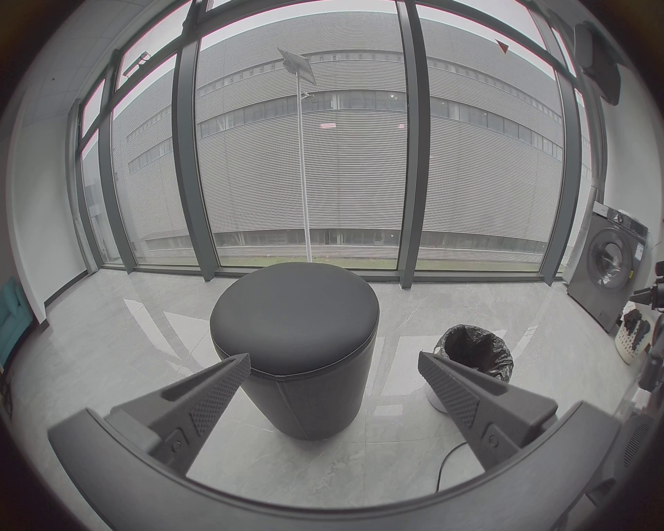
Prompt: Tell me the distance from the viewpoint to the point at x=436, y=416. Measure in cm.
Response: 43.1 centimeters

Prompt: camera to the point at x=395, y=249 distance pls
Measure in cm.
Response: 111.4 centimeters

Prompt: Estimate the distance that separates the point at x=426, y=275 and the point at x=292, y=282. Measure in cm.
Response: 104.5 centimeters

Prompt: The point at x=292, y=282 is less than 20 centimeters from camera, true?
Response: no

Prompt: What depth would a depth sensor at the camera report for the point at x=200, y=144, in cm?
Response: 83.4 centimeters

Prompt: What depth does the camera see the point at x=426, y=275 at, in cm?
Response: 111.6 centimeters

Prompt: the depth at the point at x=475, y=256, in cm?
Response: 106.1 centimeters

